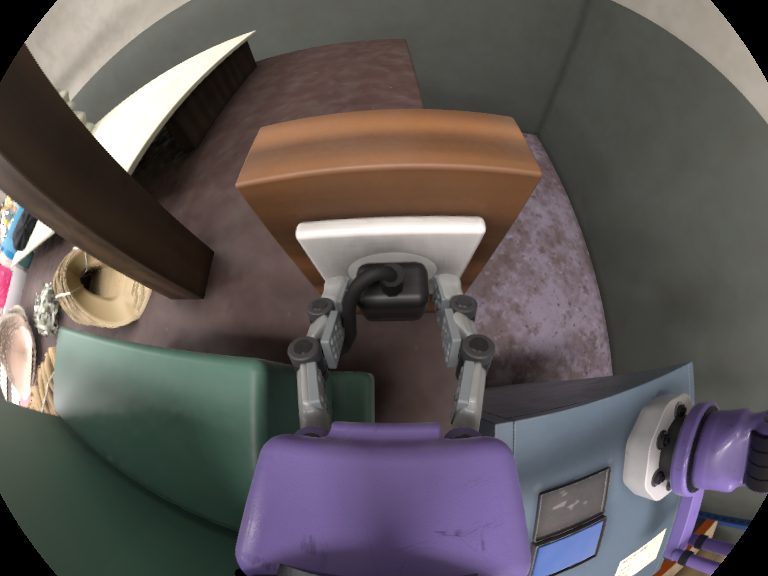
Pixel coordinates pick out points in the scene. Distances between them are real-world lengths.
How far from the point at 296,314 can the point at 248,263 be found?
3.93 inches

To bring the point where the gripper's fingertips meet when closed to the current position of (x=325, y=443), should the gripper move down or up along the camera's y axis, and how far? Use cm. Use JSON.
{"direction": "down", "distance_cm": 2.9}

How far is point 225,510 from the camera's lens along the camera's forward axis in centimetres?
6.8

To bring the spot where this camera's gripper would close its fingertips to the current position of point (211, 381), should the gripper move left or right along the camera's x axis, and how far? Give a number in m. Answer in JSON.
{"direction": "left", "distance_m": 0.077}

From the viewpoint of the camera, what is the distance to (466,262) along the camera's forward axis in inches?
5.24

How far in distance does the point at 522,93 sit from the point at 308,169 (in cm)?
171.8

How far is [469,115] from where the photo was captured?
93mm

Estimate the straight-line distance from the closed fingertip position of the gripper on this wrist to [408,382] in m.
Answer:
0.145

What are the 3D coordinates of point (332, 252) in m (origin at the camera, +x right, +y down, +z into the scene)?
(-0.024, -0.017, 0.122)

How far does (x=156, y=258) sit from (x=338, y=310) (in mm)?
235

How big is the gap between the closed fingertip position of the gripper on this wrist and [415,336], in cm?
14.0

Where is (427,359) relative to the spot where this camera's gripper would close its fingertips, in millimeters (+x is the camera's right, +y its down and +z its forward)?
(39, 64, 122)

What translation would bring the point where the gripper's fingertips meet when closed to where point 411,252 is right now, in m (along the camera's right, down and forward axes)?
(0.009, -0.024, -0.007)

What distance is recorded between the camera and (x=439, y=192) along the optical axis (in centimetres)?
9.5

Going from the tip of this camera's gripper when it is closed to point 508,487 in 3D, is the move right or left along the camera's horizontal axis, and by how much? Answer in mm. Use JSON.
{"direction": "right", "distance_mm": 22}

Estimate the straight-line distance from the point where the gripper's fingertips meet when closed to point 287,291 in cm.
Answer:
19.2

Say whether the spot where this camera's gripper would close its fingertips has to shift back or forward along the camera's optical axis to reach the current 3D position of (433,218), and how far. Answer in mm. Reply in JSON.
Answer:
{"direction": "back", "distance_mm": 23}

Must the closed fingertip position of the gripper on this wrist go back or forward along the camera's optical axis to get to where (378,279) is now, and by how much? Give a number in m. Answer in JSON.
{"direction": "back", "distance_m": 0.029}

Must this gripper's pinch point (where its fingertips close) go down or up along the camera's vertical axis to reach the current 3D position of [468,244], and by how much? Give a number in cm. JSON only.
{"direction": "up", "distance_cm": 2.7}

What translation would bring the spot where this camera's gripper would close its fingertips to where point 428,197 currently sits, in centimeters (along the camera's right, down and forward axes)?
(1.3, -4.3, -3.2)
